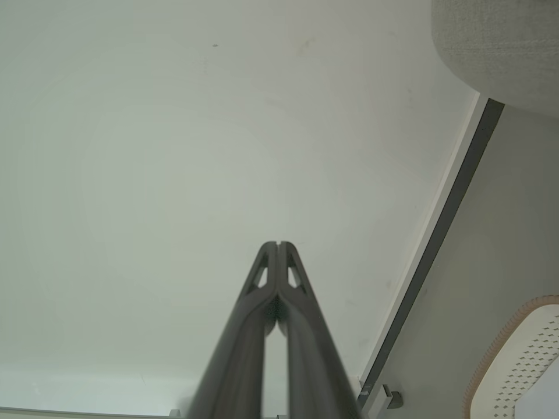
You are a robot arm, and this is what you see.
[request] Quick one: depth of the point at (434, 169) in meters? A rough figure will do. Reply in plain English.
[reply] Somewhere near 0.66 m.
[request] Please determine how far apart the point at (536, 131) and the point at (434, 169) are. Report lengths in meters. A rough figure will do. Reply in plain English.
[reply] Approximately 0.19 m.
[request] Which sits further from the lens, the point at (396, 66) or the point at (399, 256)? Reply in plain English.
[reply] The point at (399, 256) is further.
